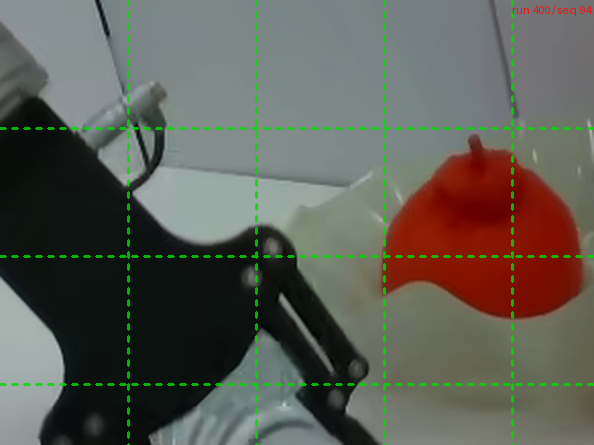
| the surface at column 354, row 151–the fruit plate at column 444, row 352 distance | 13 inches |
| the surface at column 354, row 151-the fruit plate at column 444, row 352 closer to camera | the fruit plate at column 444, row 352 |
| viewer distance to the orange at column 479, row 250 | 20 inches |
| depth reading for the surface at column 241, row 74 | 33 inches |
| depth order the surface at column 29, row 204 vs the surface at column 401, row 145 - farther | the surface at column 401, row 145 |
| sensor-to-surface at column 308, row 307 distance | 14 inches |
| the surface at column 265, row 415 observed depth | 14 inches |
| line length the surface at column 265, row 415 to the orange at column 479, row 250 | 7 inches |
